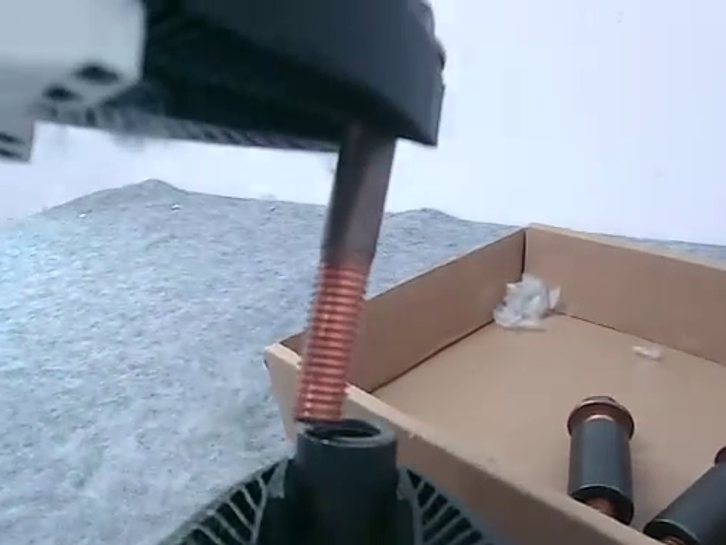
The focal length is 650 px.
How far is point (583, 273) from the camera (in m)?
0.29
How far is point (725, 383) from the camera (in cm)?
25.1
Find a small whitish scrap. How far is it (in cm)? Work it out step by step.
Position in the image: (531, 299)
Opposite edges: (515, 329), (540, 278)
Apparent size = sqrt((540 - 515)**2 + (329 - 278)**2) = 57 px
Physical size ~ 2.8 cm
Depth = focal length * physical size / apparent size = 650 * 2.8 / 57 = 31.9 cm
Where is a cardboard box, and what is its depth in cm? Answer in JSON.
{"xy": [476, 396], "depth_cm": 26.0}
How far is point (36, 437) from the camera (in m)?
0.27
